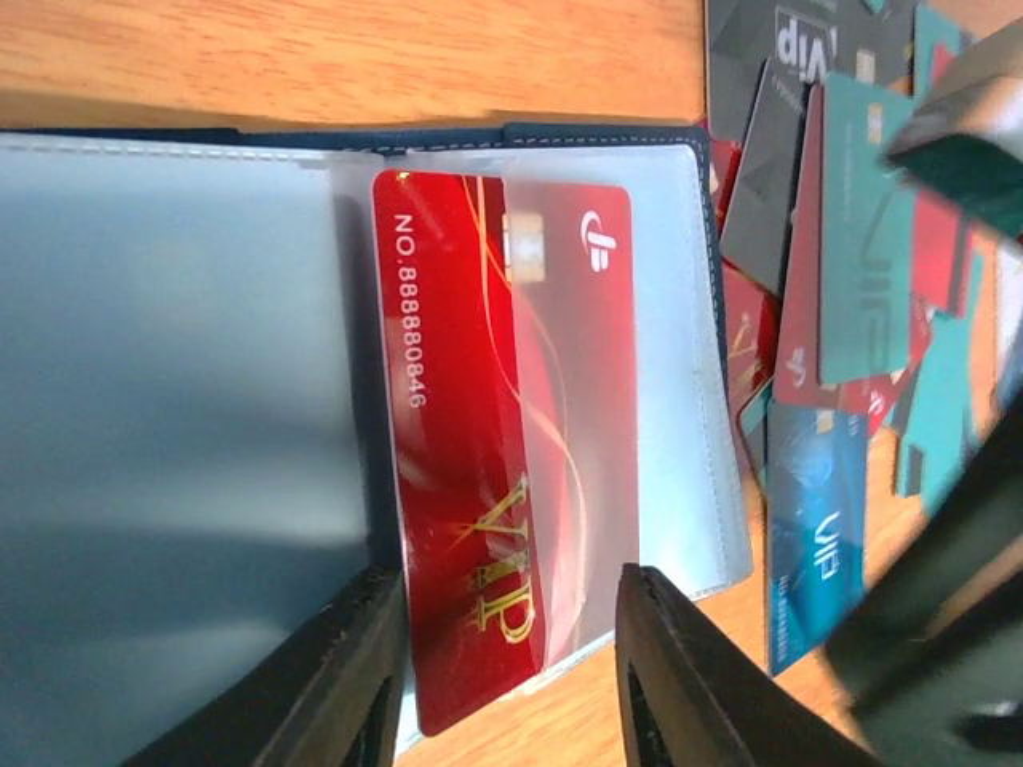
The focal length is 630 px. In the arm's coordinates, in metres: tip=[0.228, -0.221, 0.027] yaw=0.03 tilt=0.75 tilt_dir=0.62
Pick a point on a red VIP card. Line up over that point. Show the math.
Red VIP card: at (509, 342)
Where the gripper would land: (483, 585)
Error right in the image ≈ 0.005 m
Error up in the image ≈ 0.039 m
Image right, in the arm's axes = (cos(yaw), sin(yaw)) = (cos(0.03), sin(0.03)) = (1.000, 0.030)
Image up, in the arm's axes = (-sin(yaw), cos(yaw)) = (-0.030, 1.000)
Move = error right × image right + error up × image up = 0.005 × (1.000, 0.030) + 0.039 × (-0.030, 1.000) = (0.004, 0.039) m
Goal = tip + move = (0.228, -0.221) + (0.004, 0.039) = (0.232, -0.182) m
Length of the move = √(0.004² + 0.039²) = 0.039 m
Lined up to begin with (within 0.02 m)? 0.039 ≥ 0.02, so no
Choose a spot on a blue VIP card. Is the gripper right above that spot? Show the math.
Blue VIP card: at (816, 446)
Where the gripper would land: (483, 585)
Error right in the image ≈ 0.124 m
Error up in the image ≈ 0.009 m
Image right, in the arm's axes = (cos(yaw), sin(yaw)) = (cos(0.03), sin(0.03)) = (1.000, 0.030)
Image up, in the arm's axes = (-sin(yaw), cos(yaw)) = (-0.030, 1.000)
Move = error right × image right + error up × image up = 0.124 × (1.000, 0.030) + 0.009 × (-0.030, 1.000) = (0.124, 0.013) m
Goal = tip + move = (0.228, -0.221) + (0.124, 0.013) = (0.352, -0.208) m
Length of the move = √(0.124² + 0.013²) = 0.125 m
Lined up (within 0.02 m)? 0.125 ≥ 0.02, so no
